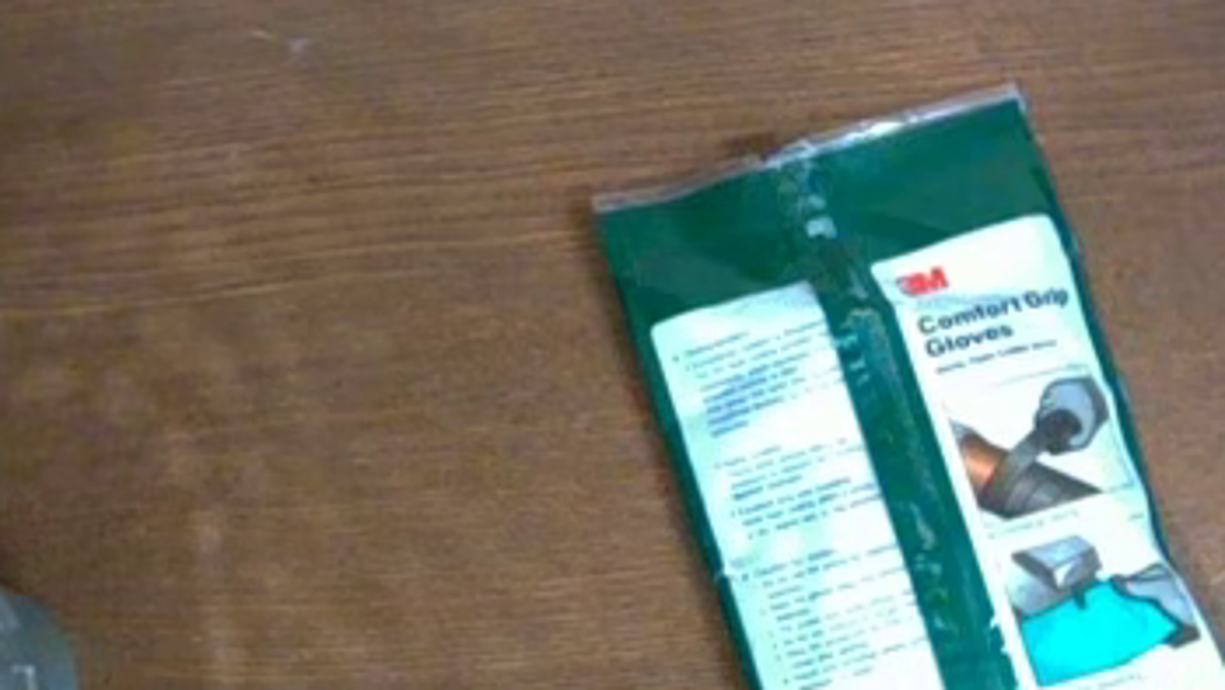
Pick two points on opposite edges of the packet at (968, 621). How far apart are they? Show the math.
Actual size ≈ 12.6 cm
Opposite edges: (753, 689), (1167, 559)
Apparent size = √((1167 - 753)² + (689 - 559)²) = 434 px
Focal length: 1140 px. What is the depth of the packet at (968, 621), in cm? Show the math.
Distance from the camera = focal length · actual size / apparent size = 1140 · 12.6 / 434 = 33.1 cm
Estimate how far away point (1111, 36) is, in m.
0.366
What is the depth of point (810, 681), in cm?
33.2
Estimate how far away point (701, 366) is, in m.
0.348
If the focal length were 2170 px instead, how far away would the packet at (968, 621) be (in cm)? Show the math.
Distance from the camera = focal length · actual size / apparent size = 2170 · 12.6 / 434 = 63.0 cm
